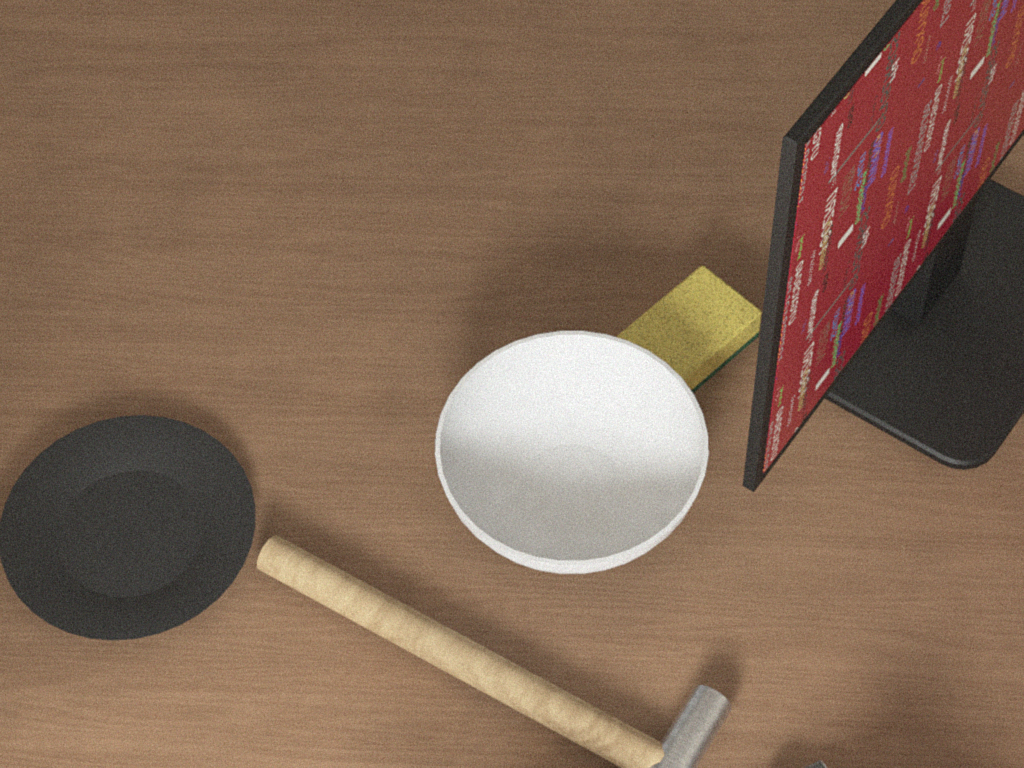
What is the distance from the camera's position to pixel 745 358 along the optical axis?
62.25 inches

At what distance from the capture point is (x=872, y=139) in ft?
3.943

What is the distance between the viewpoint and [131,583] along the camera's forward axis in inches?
58.89

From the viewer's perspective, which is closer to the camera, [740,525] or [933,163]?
[933,163]

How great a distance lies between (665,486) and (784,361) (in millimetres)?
251

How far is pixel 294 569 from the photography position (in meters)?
1.476

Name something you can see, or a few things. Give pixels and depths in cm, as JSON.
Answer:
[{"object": "monitor", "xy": [893, 215], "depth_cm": 132.1}, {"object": "bowl", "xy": [571, 451], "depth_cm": 154.1}]

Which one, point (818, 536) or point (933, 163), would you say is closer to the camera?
point (933, 163)

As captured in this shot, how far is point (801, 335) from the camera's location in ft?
4.200

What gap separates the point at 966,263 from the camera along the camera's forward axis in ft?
5.271

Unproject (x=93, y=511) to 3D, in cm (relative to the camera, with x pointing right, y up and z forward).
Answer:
(-27.4, -8.4, 152.5)

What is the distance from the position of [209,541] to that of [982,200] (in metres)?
0.589

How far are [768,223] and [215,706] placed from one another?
20.41 inches

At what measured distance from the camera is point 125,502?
152.8 cm

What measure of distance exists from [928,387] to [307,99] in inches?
19.84

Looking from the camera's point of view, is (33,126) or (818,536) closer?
(818,536)

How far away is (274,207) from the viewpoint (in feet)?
5.448

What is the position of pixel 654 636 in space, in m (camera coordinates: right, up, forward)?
(0.090, -0.160, 1.471)
